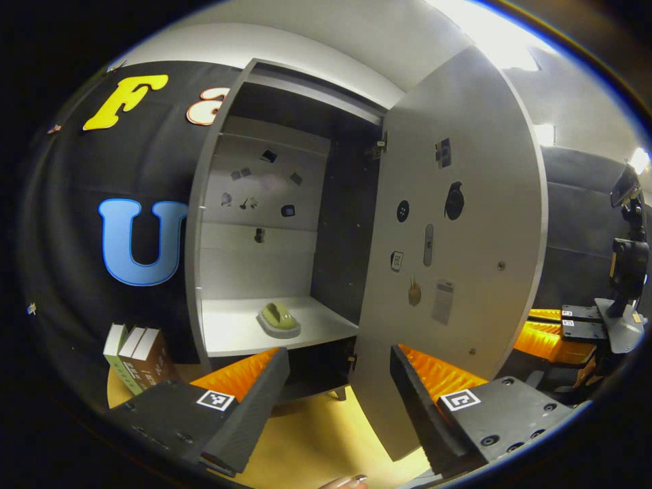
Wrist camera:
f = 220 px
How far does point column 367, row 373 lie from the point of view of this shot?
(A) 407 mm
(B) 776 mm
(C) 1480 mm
A
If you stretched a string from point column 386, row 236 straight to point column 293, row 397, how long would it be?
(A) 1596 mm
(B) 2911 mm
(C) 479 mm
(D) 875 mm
C
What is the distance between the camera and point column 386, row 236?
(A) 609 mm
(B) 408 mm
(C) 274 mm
B
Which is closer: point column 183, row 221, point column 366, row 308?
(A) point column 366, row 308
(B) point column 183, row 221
A
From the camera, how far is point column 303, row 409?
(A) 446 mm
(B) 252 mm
A
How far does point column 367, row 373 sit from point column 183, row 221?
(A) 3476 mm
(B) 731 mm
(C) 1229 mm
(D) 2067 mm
B
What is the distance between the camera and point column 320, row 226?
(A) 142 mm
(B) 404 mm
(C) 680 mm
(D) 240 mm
C
